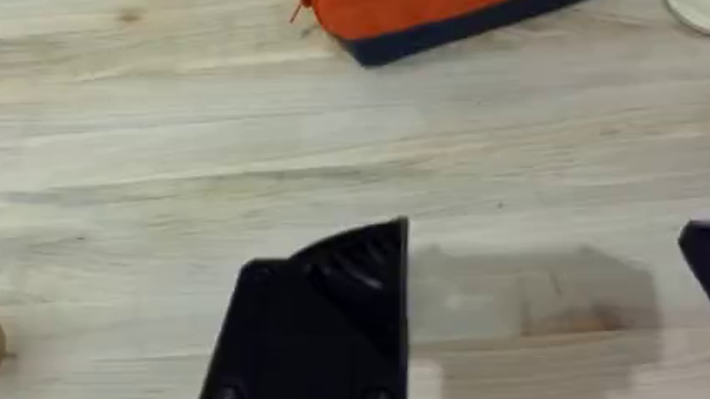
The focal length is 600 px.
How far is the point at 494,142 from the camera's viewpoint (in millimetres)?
463

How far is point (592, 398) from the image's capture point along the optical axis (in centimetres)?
40.9

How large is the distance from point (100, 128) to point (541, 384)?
0.41 metres

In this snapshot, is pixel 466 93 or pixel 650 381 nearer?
pixel 650 381

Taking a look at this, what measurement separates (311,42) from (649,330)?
34.7cm

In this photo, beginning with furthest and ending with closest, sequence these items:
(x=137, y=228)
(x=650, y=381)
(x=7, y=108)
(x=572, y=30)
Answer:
1. (x=7, y=108)
2. (x=137, y=228)
3. (x=572, y=30)
4. (x=650, y=381)

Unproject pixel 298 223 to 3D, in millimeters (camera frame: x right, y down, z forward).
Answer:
(-43, 19, 479)

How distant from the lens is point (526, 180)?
1.482 feet

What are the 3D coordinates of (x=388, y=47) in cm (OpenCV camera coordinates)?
(2.7, -12.0, 47.6)

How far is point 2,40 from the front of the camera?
1.889ft

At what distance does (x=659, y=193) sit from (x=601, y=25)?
14.3 centimetres

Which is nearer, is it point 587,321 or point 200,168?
point 587,321

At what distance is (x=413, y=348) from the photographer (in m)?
0.44

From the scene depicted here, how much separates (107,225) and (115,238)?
14mm

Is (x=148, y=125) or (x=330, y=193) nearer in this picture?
(x=330, y=193)

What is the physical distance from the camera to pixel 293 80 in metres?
0.51

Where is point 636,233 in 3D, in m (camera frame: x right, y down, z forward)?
(0.206, 0.025, 0.427)

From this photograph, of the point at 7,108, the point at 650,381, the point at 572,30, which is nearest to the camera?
the point at 650,381

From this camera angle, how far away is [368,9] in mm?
445

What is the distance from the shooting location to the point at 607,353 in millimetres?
413

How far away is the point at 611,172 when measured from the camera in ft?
1.45

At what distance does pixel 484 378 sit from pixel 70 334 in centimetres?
32.1

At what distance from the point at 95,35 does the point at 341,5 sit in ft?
0.81
